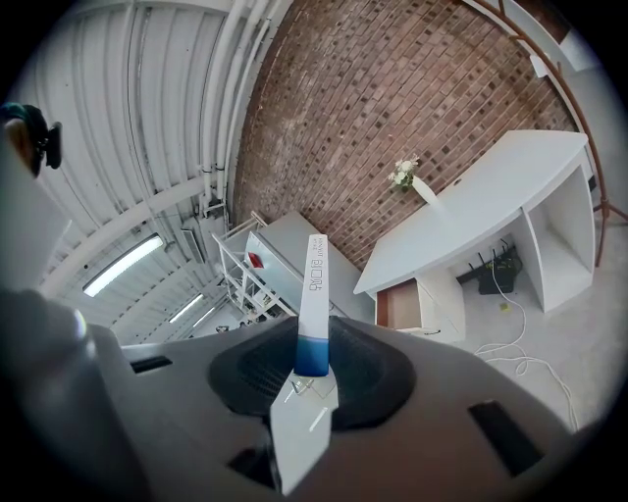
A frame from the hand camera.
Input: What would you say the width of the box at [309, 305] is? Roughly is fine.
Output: I'd estimate 0.02 metres.
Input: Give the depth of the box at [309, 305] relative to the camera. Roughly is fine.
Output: The box at [309, 305] sits about 0.11 metres away.
